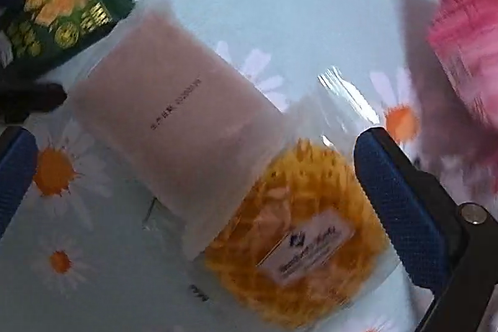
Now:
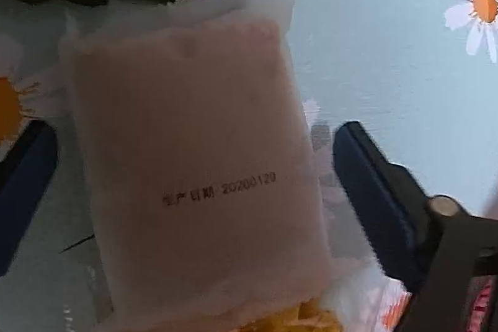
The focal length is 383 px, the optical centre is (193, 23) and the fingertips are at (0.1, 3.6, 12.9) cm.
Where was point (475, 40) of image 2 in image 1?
out of view
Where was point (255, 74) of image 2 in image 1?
[163, 42]
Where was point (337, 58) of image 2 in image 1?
[217, 9]
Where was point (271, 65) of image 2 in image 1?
[169, 33]
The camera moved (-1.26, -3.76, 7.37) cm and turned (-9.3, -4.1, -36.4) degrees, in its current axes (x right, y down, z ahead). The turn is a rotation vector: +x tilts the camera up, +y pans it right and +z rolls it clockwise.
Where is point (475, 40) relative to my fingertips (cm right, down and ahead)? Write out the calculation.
Same point in image 1: out of view, so can't triangulate
Estimated depth ≈ 13.7 cm
Right of the camera ≈ 12.7 cm
Down from the camera ≈ 0.7 cm
Offset = (right, down, depth) - fingertips = (12.7, 0.7, 13.7) - (0.1, 3.6, 12.9) = (12.6, -2.9, 0.8) cm
Would the fingertips close on that exact spot? no
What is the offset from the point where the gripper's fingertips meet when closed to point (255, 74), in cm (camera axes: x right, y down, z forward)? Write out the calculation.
Same point in image 1: (163, 42)
Lens distortion: small
With the camera's turn undone = (163, 42) rotated by (9.3, 4.1, 36.4) degrees = (202, -29)
Shift in y = -29 - 74 = -103 px
Pixels from centre = -29 - 23 = -52 px
Depth = (focal length * move down - pixels from centre * move ahead) / shift = (383 * (-3.76) - (-52) * 7.37) / (-103) = (-1440.08 - (-383.24)) / (-103) = -1056.84 / (-103) = 10.3 cm
Right of the camera = (x - centre x) * depth / focal length = (255 - 193) * 10.3 / 383 = 1.7 cm
Down from the camera = (y - centre y) * depth / focal length = (74 - 23) * 10.3 / 383 = 1.4 cm
Offset = (right, down, depth) - fingertips = (1.7, 1.4, 10.3) - (0.1, 3.6, 12.9) = (1.6, -2.2, -2.6) cm
Would the fingertips close on that exact spot? no
